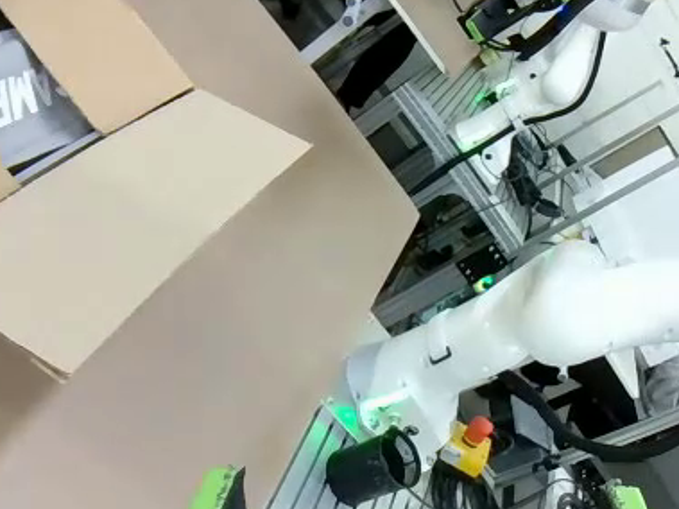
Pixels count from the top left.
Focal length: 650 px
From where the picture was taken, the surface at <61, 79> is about 21 in away.
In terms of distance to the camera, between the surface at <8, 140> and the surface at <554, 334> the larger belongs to the surface at <554, 334>.
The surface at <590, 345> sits 24 in from the camera.
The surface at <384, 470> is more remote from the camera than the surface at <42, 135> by 4 in.
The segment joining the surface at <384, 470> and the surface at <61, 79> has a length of 19 in.
